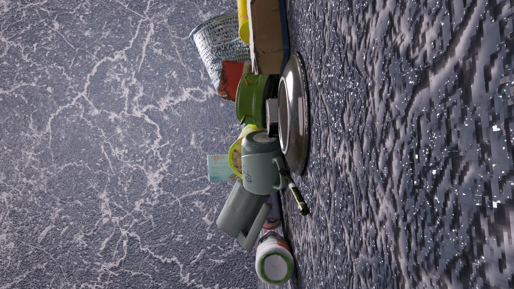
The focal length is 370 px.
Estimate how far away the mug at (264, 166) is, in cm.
71.6
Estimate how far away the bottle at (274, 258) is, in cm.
72.1
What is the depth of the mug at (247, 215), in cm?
76.5
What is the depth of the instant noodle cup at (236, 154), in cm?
85.8
